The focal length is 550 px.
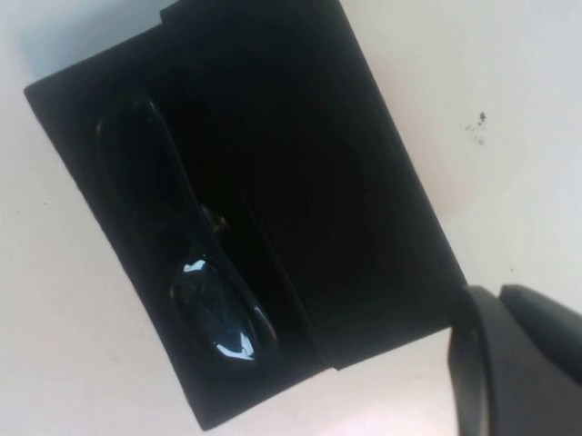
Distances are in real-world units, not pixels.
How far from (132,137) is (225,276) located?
7.1 cm

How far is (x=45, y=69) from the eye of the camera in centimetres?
27.8

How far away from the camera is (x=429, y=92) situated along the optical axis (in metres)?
0.288

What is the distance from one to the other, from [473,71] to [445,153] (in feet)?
0.147

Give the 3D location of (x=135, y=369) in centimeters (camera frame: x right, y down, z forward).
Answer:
(-7.6, 6.9, 27.3)

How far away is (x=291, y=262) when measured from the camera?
24.0cm

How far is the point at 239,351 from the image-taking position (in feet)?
0.799

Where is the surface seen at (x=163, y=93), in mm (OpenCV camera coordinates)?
(-53, -58, 233)

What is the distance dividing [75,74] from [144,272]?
8.7cm

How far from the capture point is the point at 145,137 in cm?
23.4

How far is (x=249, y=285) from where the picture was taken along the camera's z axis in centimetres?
24.1

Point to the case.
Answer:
[300, 182]

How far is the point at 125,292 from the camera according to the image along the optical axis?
0.888 ft

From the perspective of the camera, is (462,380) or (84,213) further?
(84,213)

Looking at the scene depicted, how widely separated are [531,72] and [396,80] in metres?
0.070

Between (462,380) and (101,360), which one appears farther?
(101,360)

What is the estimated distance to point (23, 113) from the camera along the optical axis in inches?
10.64
